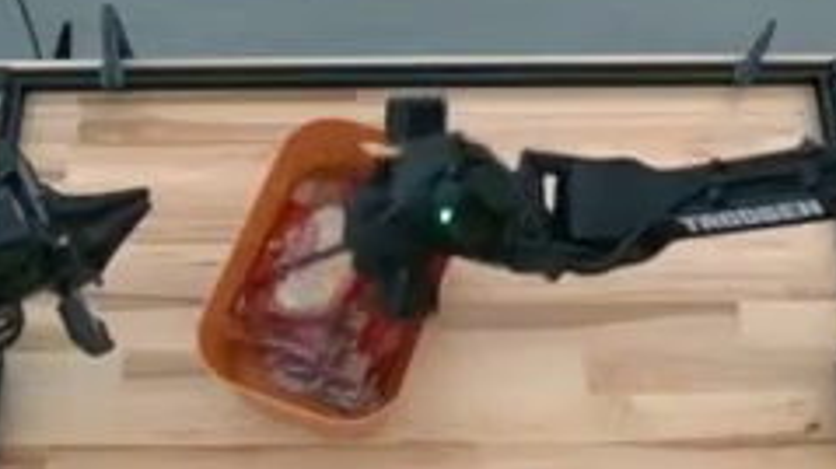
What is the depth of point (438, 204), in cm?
75.1
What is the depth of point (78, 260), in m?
0.827
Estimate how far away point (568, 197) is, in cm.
78.0
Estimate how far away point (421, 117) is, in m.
0.865
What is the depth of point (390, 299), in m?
0.892
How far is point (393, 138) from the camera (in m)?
0.863
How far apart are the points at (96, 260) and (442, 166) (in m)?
0.298
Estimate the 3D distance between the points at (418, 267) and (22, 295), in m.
0.307
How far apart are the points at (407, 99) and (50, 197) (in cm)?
28.1
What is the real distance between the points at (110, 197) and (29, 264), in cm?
8.1
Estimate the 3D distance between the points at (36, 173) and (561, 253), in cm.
44.0
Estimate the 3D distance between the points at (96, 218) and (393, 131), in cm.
24.5
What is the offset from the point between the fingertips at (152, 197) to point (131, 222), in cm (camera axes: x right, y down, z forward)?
-1.4, 1.9, -1.1
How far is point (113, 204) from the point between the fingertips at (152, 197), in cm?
3.0
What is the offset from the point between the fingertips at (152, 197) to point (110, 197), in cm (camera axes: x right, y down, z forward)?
-3.0, 0.0, -1.0
